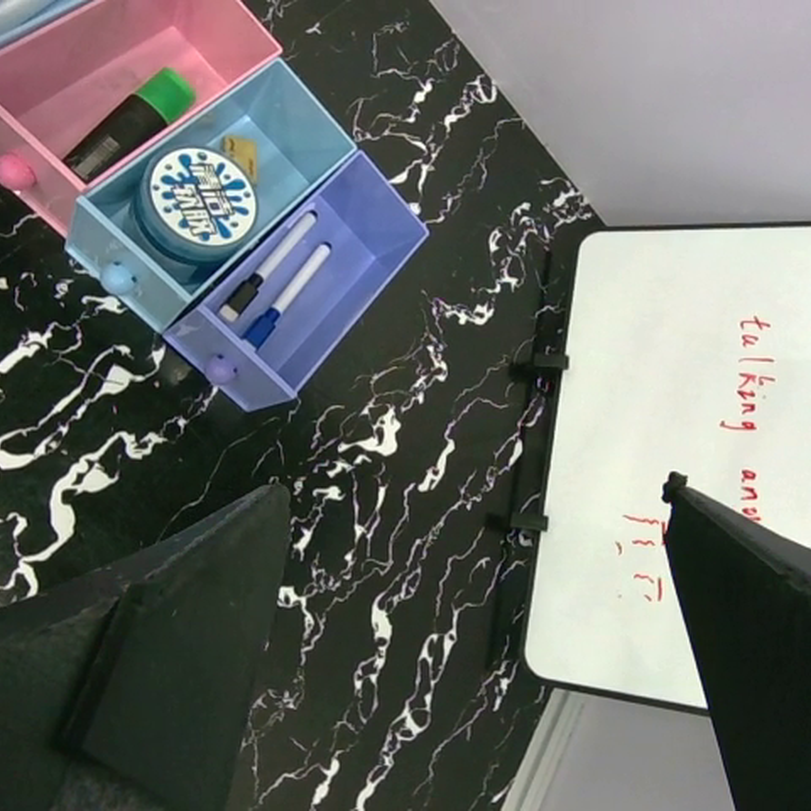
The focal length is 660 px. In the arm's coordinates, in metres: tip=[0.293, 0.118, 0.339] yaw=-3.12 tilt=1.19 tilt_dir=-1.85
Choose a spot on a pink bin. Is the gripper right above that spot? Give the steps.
Pink bin: pixel (27, 102)
Going straight down, the gripper lands at: (166, 541)
Error right in the picture ≈ -0.103 m
Error up in the picture ≈ 0.251 m
Picture right, in the arm's axes = (cos(yaw), sin(yaw)) = (cos(-3.12), sin(-3.12)) = (-1.000, -0.022)
Picture up, in the arm's axes = (-sin(yaw), cos(yaw)) = (0.022, -1.000)
Move = error right × picture right + error up × picture up = -0.103 × (-1.000, -0.022) + 0.251 × (0.022, -1.000) = (0.109, -0.249) m
Target = tip + move = (0.293, 0.118) + (0.109, -0.249) = (0.402, -0.131) m
Distance to move = √(0.109² + (-0.249)²) = 0.272 m
Lined up (within 0.02 m)? 0.272 ≥ 0.02, so no
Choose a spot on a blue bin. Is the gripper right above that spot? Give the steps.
Blue bin: pixel (369, 227)
Going straight down, the gripper lands at: (166, 541)
Error right in the picture ≈ 0.116 m
Error up in the picture ≈ 0.235 m
Picture right, in the arm's axes = (cos(yaw), sin(yaw)) = (cos(-3.12), sin(-3.12)) = (-1.000, -0.022)
Picture up, in the arm's axes = (-sin(yaw), cos(yaw)) = (0.022, -1.000)
Move = error right × picture right + error up × picture up = 0.116 × (-1.000, -0.022) + 0.235 × (0.022, -1.000) = (-0.111, -0.238) m
Target = tip + move = (0.293, 0.118) + (-0.111, -0.238) = (0.182, -0.120) m
Distance to move = √((-0.111)² + (-0.238)²) = 0.263 m
Lined up (within 0.02 m)? 0.263 ≥ 0.02, so no
